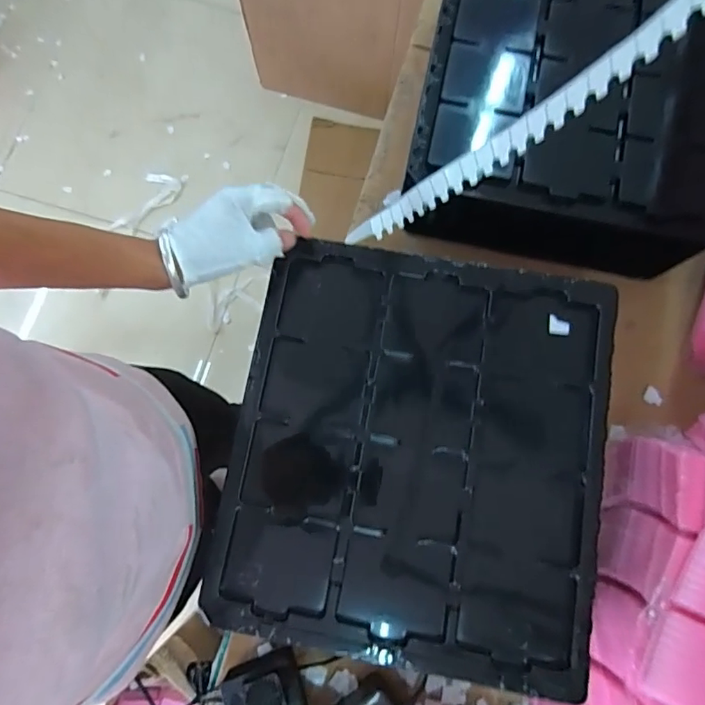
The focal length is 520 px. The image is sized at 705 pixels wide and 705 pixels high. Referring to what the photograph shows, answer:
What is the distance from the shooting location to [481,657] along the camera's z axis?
45.2cm

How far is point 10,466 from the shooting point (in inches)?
8.95

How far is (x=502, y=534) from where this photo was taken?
48.7 centimetres

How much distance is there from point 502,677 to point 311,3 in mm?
1371

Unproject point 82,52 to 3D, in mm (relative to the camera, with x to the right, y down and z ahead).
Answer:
(-821, -912, 1541)

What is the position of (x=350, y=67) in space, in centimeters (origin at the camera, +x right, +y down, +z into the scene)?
(-0.7, -76.1, 137.7)

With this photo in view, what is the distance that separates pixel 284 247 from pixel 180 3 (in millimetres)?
1565

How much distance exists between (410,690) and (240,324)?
1028 millimetres

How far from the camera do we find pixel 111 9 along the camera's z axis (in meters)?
1.61

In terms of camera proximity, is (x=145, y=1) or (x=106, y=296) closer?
(x=106, y=296)

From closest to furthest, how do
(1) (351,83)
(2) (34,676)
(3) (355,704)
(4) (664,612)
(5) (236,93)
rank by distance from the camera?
(2) (34,676)
(4) (664,612)
(3) (355,704)
(1) (351,83)
(5) (236,93)

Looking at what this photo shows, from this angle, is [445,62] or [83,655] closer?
[83,655]

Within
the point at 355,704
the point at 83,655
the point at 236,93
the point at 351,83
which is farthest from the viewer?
the point at 236,93

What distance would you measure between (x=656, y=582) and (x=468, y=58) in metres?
0.58

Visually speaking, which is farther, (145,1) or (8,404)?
(145,1)

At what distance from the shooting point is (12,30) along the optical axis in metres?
1.55

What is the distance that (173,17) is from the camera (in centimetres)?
161.7

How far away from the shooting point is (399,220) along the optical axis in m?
0.60

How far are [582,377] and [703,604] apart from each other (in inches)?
8.71

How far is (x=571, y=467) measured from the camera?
478 mm

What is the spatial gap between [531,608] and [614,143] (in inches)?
19.47

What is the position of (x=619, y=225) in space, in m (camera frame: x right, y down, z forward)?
(0.290, -0.139, 0.574)

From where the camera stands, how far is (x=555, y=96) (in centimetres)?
42.9
